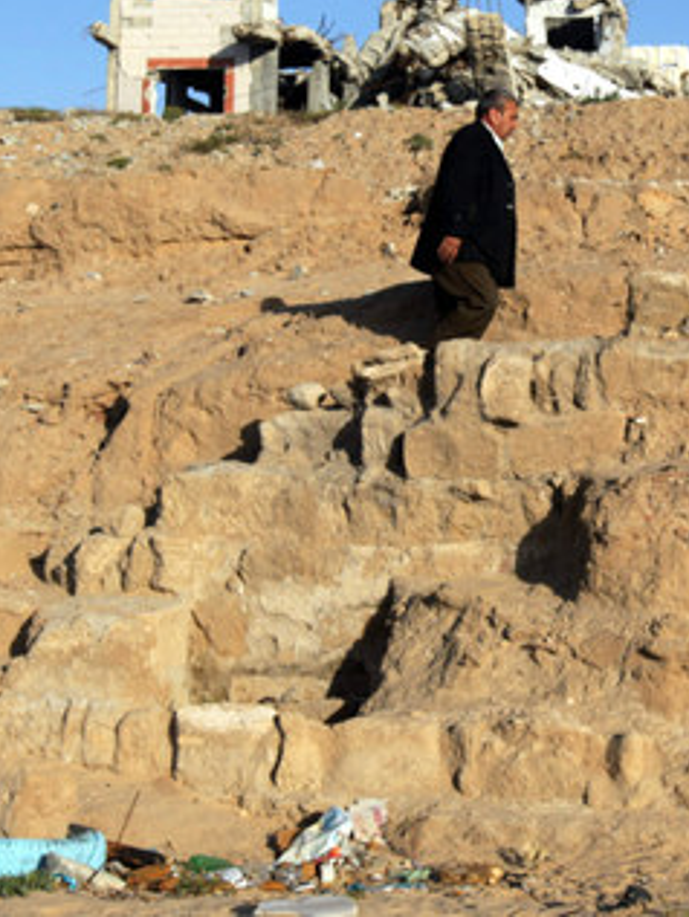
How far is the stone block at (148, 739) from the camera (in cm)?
630.1
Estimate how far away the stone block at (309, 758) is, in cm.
616.8
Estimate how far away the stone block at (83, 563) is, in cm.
725.0
